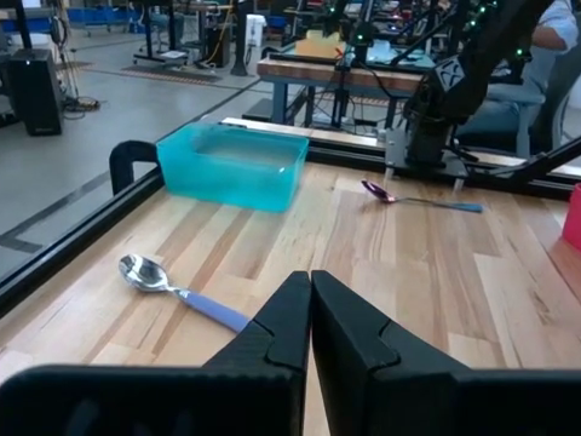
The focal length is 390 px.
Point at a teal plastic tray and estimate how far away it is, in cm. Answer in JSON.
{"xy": [230, 165], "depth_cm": 49.2}
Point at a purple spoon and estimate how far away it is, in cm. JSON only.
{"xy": [461, 206], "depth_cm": 55.4}
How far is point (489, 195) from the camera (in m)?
0.595
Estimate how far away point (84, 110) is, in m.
3.617
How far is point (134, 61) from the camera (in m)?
5.196
